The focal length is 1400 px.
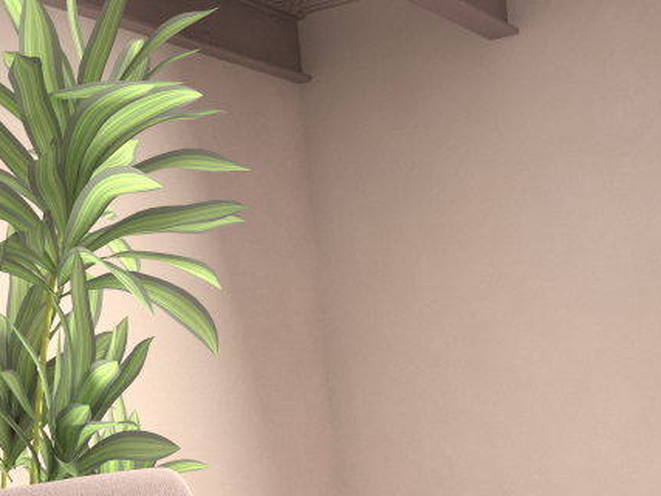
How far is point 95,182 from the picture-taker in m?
2.42

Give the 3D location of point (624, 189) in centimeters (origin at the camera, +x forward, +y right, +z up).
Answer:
(418, 84, 16)

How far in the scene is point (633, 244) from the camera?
4155 mm

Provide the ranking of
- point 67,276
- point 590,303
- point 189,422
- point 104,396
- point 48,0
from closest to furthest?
1. point 104,396
2. point 67,276
3. point 48,0
4. point 189,422
5. point 590,303

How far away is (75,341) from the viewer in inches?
95.3

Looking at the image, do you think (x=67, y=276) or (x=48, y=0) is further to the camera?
(x=48, y=0)

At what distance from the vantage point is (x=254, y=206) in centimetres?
434

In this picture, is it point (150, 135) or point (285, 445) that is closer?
point (150, 135)

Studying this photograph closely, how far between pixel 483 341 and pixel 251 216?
795 mm

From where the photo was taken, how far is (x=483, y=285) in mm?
4365

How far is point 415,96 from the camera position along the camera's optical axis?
4506 mm

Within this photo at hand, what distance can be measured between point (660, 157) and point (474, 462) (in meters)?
1.04

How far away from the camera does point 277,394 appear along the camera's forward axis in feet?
14.1

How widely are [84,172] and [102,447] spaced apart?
49cm

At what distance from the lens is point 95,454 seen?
7.84 feet

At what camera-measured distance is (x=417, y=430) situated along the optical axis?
4.44 meters

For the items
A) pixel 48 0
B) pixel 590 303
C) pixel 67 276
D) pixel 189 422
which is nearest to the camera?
pixel 67 276

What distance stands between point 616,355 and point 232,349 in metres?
1.12

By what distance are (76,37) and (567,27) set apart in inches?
78.1

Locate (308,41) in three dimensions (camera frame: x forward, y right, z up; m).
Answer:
(4.69, -0.07, 0.62)

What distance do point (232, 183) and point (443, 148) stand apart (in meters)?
0.67

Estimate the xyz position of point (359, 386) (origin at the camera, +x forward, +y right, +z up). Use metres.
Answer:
(4.54, 0.09, -0.44)

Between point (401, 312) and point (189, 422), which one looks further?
point (401, 312)
